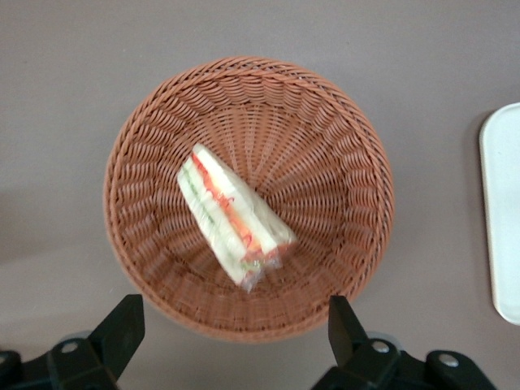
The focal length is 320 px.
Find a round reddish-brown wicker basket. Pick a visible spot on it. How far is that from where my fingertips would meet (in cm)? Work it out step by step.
Where the fingertips would meet: at (238, 300), depth ≈ 16.3 cm
Round reddish-brown wicker basket: at (341, 146), depth ≈ 33.2 cm
Forward = object depth - fingertip depth = 33.2 - 16.3 = 16.9 cm
Right of the fingertips ≈ 9.6 cm
Down from the fingertips ≈ -10.8 cm
Distance = √(forward² + right² + down²) = √(16.9² + 9.6² + (-10.8)²) = 22.2 cm
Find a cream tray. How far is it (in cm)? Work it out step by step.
Position in the image: (504, 219)
Edge pixels: (499, 109), (499, 314)
Size in the image = 314 - 109 = 205 px
Physical size ≈ 24.3 cm
Distance from the camera = focal length · physical size / size in the image = 320 · 24.3 / 205 = 37.9 cm
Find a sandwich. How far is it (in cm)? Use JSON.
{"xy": [231, 215], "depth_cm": 27.2}
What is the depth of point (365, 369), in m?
0.092
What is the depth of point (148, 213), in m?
0.358
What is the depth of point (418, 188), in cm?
36.6
